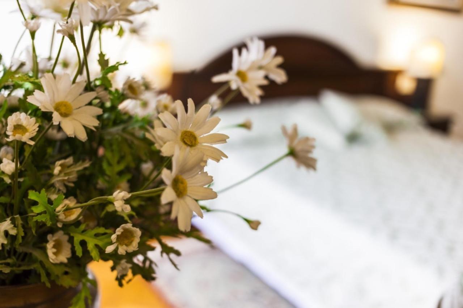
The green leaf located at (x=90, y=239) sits 50.2 cm from the camera.
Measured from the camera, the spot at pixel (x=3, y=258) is 51.8 cm away.
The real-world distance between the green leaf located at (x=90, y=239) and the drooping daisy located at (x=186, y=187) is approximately 8.8 cm.
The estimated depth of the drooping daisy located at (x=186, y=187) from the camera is 48.0 cm.
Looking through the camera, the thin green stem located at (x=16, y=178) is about 49.9 cm away.
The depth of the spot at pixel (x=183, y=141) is 49.3 cm.
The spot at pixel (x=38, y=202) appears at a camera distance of 49.5 cm.
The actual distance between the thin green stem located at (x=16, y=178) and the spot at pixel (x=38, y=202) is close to 2.6 cm.
